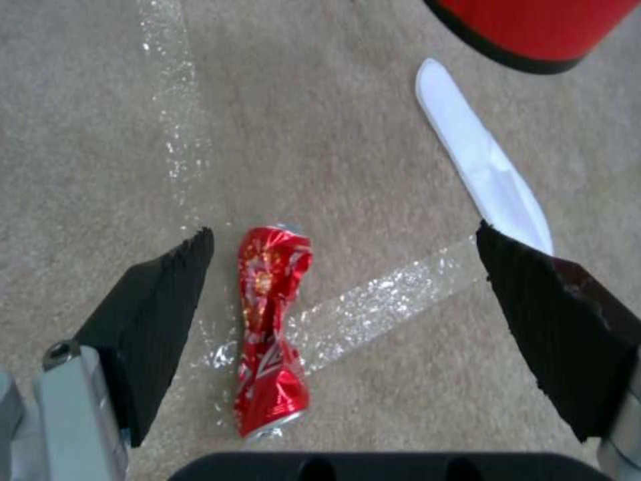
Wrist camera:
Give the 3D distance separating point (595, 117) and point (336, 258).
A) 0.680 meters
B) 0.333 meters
A
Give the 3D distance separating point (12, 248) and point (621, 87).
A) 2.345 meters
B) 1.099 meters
B
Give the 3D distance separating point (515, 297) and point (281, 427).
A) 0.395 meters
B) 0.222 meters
B
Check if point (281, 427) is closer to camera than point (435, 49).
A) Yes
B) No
A
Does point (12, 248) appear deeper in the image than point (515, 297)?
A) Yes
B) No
A
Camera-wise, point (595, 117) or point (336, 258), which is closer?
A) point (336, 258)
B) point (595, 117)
A
